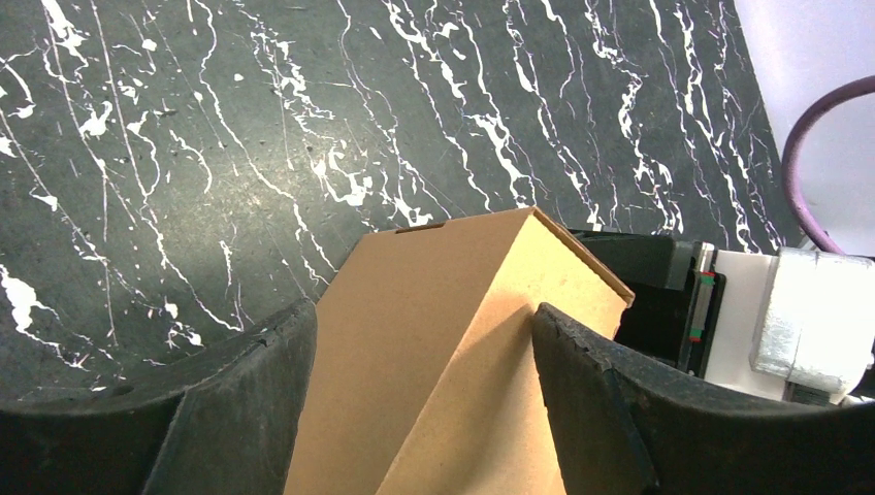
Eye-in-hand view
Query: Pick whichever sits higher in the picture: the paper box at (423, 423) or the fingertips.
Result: the fingertips
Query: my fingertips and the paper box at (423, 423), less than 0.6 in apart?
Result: no
